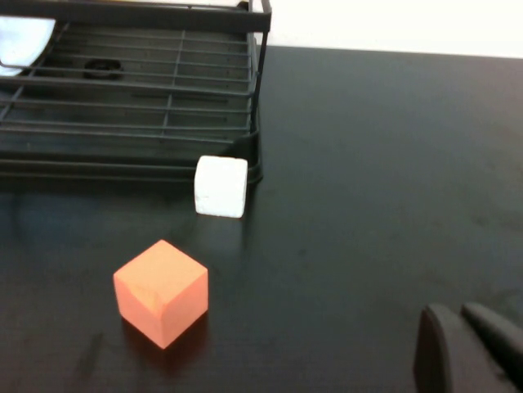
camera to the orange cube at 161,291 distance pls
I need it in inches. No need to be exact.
Somewhere near 11 inches.

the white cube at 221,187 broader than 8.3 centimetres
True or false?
False.

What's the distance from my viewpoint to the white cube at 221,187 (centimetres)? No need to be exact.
Somewhere near 38 centimetres.

